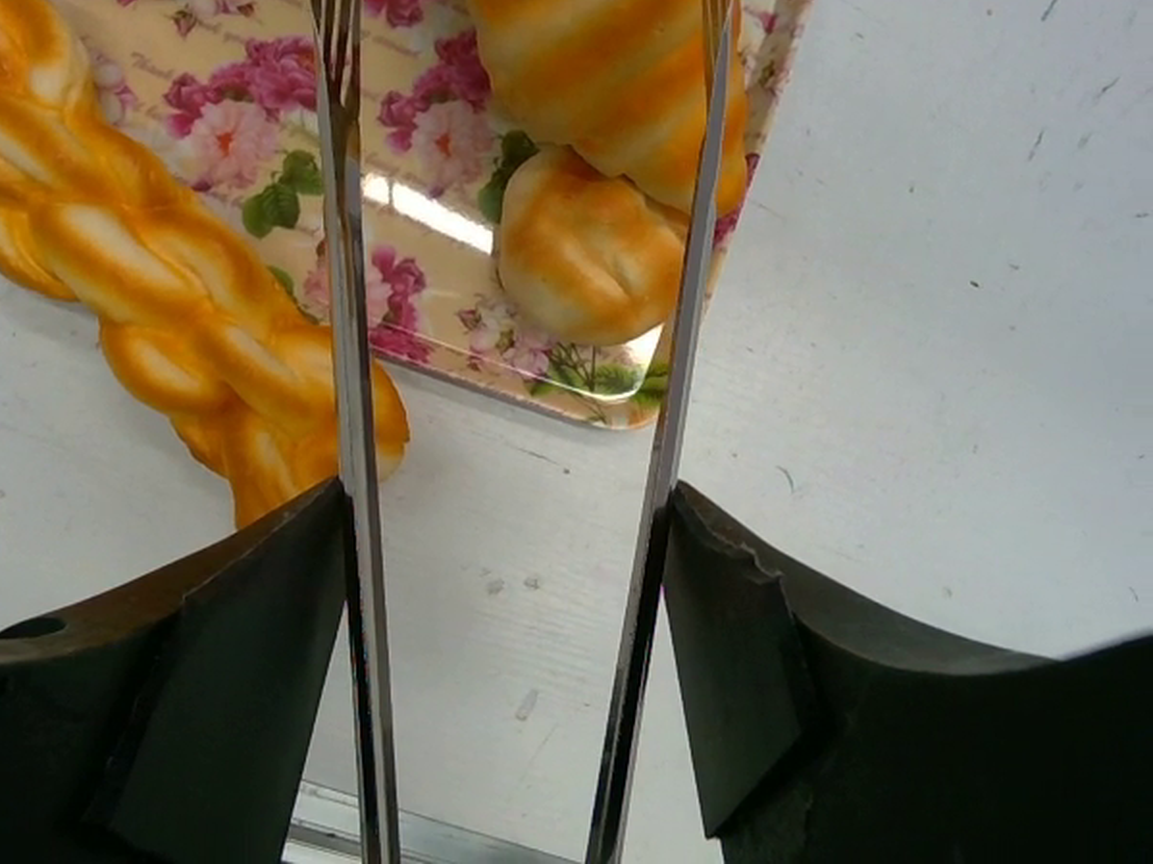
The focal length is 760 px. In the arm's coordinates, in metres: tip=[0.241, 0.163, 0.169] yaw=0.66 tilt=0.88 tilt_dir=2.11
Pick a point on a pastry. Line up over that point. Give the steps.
Pastry: at (77, 214)
Going straight down, the gripper lands at: (467, 448)
Gap right in the picture ≈ -0.126 m
Gap up in the picture ≈ 0.076 m
Picture right, in the arm's axes = (cos(yaw), sin(yaw)) = (cos(0.66), sin(0.66)) = (0.790, 0.613)
Picture up, in the arm's axes = (-sin(yaw), cos(yaw)) = (-0.613, 0.790)
Move = gap right × picture right + gap up × picture up = -0.126 × (0.790, 0.613) + 0.076 × (-0.613, 0.790) = (-0.146, -0.017) m
Goal = tip + move = (0.241, 0.163) + (-0.146, -0.017) = (0.095, 0.146) m
Length of the move = √((-0.146)² + (-0.017)²) = 0.147 m
Lined up before moving (within 0.02 m)? 0.147 ≥ 0.02, so no
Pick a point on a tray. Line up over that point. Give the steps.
Tray: at (204, 74)
Going straight down, the gripper lands at: (467, 448)
Gap right in the picture ≈ -0.099 m
Gap up in the picture ≈ 0.139 m
Picture right, in the arm's axes = (cos(yaw), sin(yaw)) = (cos(0.66), sin(0.66)) = (0.790, 0.613)
Picture up, in the arm's axes = (-sin(yaw), cos(yaw)) = (-0.613, 0.790)
Move = gap right × picture right + gap up × picture up = -0.099 × (0.790, 0.613) + 0.139 × (-0.613, 0.790) = (-0.163, 0.049) m
Goal = tip + move = (0.241, 0.163) + (-0.163, 0.049) = (0.078, 0.212) m
Length of the move = √((-0.163)² + 0.049²) = 0.170 m
Lined up before moving (within 0.02 m)? 0.170 ≥ 0.02, so no
